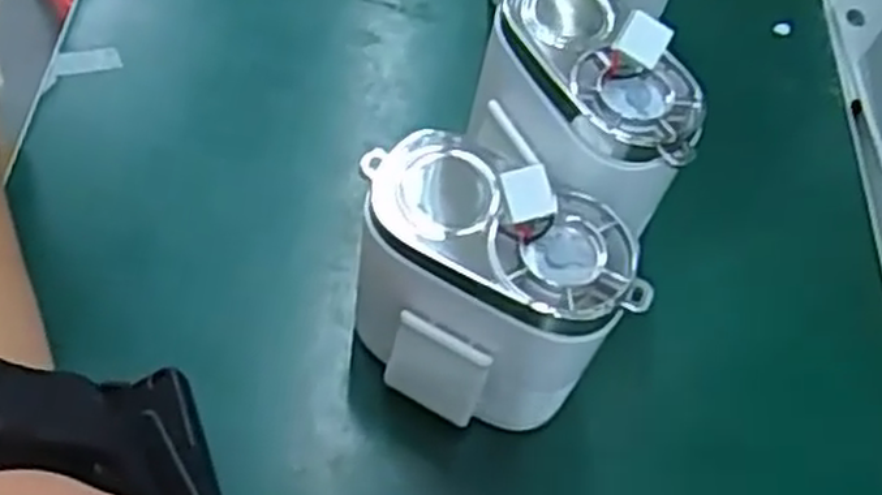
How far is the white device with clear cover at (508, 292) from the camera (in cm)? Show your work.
Edge pixels: (454, 133), (456, 427)
Physical size ≈ 7.9 cm
Apparent size = sqrt((456 - 454)^2 + (427 - 133)^2) = 294 px
Focal length ≈ 950 px
Distance from the camera = focal length * physical size / apparent size = 950 * 7.9 / 294 = 25.5 cm
